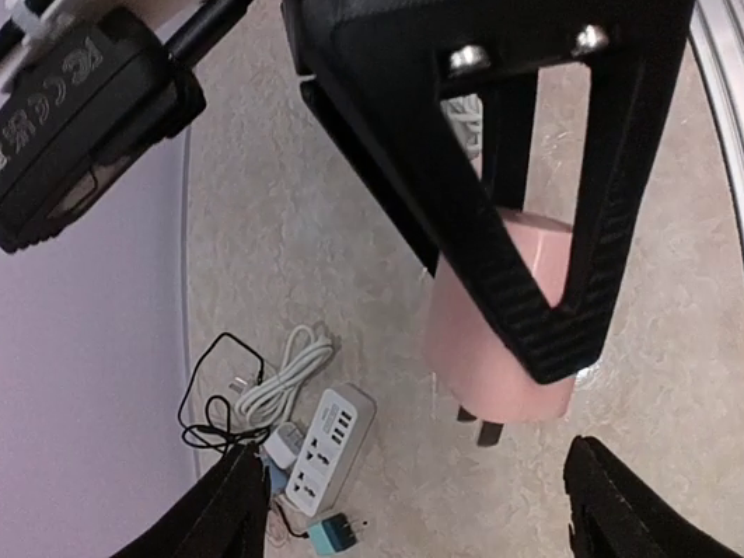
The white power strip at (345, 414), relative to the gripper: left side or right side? left
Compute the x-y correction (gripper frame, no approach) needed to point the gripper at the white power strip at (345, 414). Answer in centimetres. 6.3 to the left, 29.4 down
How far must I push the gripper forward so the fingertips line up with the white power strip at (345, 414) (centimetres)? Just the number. 27.8
